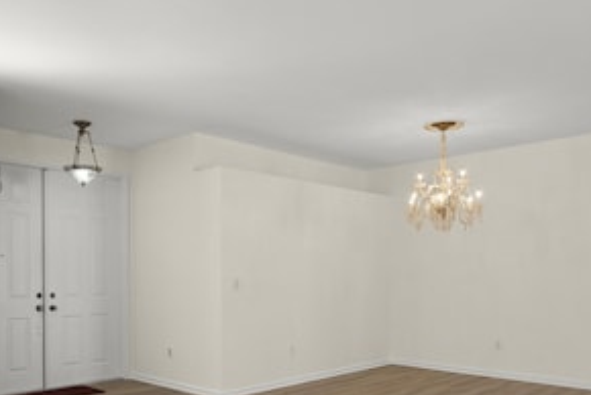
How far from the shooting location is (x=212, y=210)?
5942mm

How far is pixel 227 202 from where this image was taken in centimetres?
596

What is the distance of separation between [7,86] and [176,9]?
2.11 metres

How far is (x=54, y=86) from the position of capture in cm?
478

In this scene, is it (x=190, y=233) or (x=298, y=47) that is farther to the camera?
(x=190, y=233)

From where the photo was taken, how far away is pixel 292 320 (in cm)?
657

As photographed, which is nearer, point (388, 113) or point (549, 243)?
point (388, 113)

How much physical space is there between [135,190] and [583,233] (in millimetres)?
5341

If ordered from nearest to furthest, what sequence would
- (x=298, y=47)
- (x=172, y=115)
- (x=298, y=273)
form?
1. (x=298, y=47)
2. (x=172, y=115)
3. (x=298, y=273)

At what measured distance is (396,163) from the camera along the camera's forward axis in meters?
8.41

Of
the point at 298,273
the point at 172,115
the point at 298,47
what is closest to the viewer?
the point at 298,47

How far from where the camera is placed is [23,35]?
3797 millimetres

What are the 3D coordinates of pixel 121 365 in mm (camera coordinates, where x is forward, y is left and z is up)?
(6659, 2203, -2124)

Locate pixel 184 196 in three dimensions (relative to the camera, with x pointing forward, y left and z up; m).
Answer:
(6.31, 1.27, -0.02)

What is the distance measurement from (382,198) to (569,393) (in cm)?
344

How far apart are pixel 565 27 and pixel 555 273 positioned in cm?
374

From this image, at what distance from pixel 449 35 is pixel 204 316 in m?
3.60

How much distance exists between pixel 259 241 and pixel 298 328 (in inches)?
48.3

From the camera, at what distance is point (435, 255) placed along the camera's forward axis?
7.84 meters

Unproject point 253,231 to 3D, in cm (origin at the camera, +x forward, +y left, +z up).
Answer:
(623, 48, -40)

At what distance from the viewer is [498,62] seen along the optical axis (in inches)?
179

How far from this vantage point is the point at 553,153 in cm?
705

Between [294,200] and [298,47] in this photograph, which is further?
[294,200]
